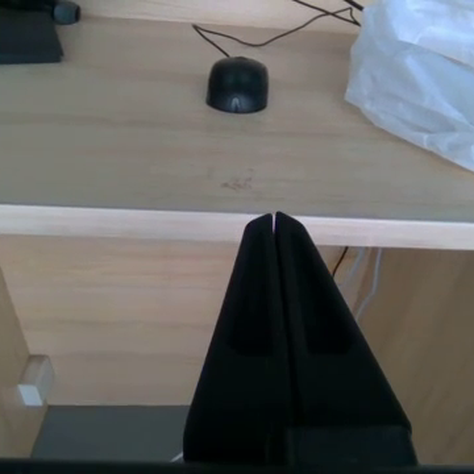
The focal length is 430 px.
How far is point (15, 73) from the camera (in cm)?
37.7
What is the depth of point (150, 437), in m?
1.084
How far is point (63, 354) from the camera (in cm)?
102.9
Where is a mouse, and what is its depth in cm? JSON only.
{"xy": [238, 80], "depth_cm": 33.8}
